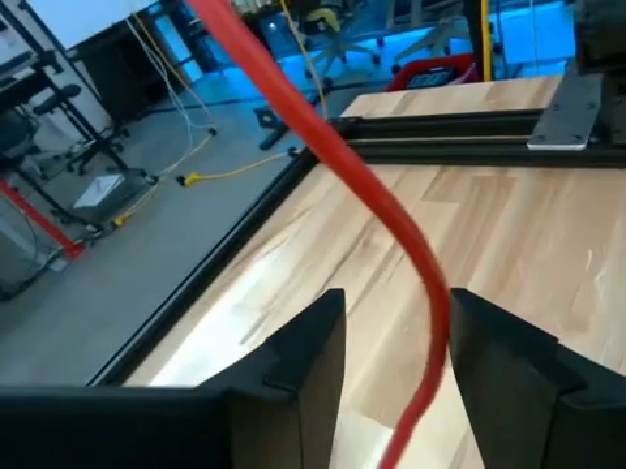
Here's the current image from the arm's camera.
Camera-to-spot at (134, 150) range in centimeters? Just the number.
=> 408
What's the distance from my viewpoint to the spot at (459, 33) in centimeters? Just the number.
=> 242
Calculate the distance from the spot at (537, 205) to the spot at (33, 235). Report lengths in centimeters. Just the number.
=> 339
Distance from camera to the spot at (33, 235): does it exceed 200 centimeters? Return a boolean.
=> True
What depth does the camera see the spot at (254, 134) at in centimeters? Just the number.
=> 314
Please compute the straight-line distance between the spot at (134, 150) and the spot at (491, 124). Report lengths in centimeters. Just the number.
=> 413
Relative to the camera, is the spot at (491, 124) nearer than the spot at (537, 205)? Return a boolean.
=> False
